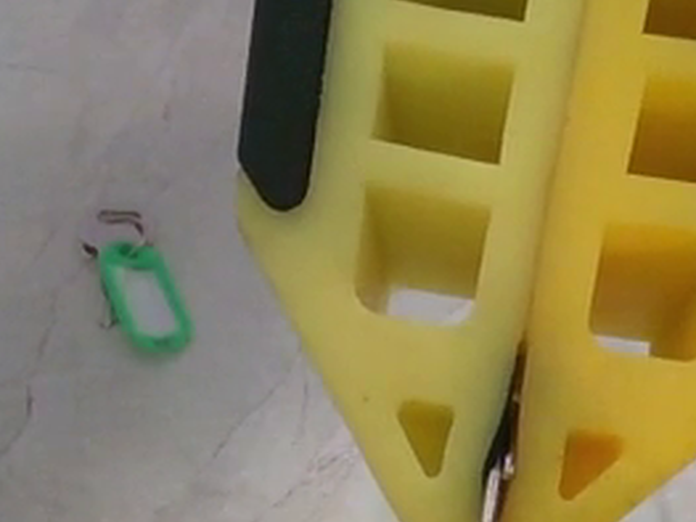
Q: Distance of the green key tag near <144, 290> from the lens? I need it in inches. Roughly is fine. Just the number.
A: 14
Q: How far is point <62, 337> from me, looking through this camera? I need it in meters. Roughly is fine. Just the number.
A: 0.33
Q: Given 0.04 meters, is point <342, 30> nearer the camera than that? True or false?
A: False.
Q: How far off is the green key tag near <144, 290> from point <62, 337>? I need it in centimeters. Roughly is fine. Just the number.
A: 3
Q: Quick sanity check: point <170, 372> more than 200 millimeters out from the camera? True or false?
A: True.
